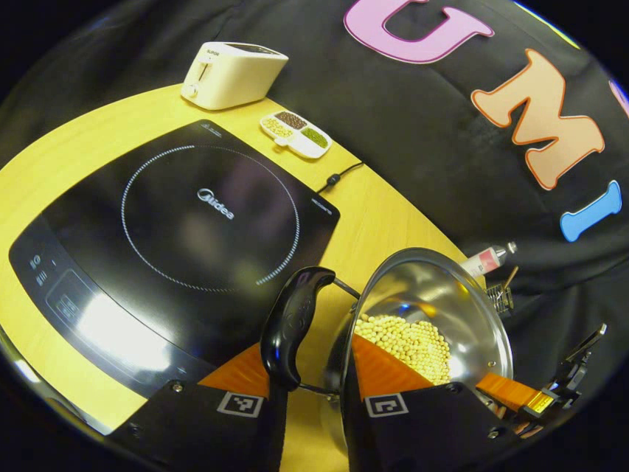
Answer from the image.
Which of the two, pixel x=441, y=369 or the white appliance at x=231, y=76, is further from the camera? the white appliance at x=231, y=76
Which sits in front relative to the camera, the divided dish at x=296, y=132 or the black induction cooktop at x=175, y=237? the black induction cooktop
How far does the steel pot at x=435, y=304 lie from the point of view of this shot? 23.3 cm
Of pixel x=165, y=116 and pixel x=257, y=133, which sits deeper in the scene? pixel x=257, y=133
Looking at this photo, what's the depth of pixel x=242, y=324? 17.5 cm
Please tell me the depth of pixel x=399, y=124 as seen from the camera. 45.2 cm
